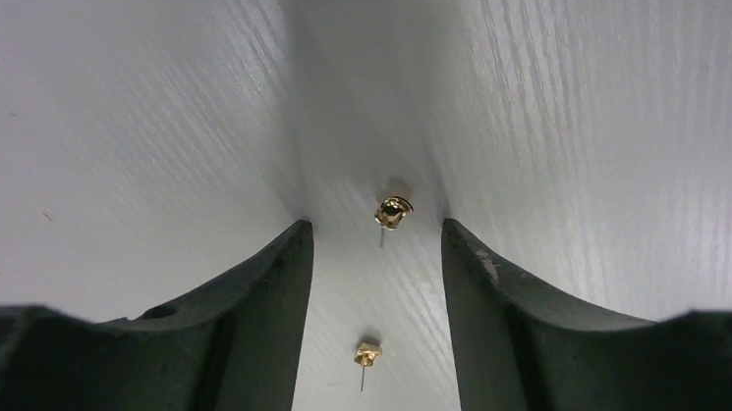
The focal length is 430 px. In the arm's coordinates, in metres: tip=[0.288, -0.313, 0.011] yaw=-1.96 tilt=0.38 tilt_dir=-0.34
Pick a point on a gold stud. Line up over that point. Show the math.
Gold stud: at (396, 207)
Going straight down, the gripper lands at: (375, 227)
Error right in the picture ≈ 0.008 m
Error up in the picture ≈ 0.010 m
Picture right, in the arm's axes = (cos(yaw), sin(yaw)) = (cos(-1.96), sin(-1.96)) = (-0.379, -0.925)
Picture up, in the arm's axes = (-sin(yaw), cos(yaw)) = (0.925, -0.379)
Move = error right * picture right + error up * picture up = 0.008 * (-0.379, -0.925) + 0.010 * (0.925, -0.379) = (0.006, -0.011) m
New position = tip + move = (0.288, -0.313) + (0.006, -0.011) = (0.294, -0.324) m
Distance to move = sqrt(0.006^2 + (-0.011)^2) = 0.013 m
Lined up to begin with (within 0.02 m)? 0.013 < 0.02, so yes
